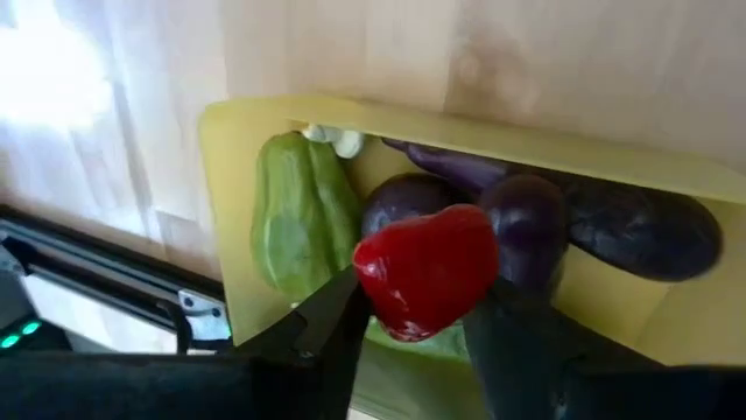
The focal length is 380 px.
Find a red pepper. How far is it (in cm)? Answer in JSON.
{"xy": [426, 261], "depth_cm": 8.3}
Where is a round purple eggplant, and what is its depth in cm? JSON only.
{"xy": [415, 194], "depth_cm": 18.4}
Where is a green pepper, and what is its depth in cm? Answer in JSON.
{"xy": [307, 203], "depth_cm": 20.5}
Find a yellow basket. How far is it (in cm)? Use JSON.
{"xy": [674, 321], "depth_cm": 21.0}
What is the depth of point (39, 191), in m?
0.384
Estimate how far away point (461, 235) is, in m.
0.086
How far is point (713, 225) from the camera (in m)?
0.154
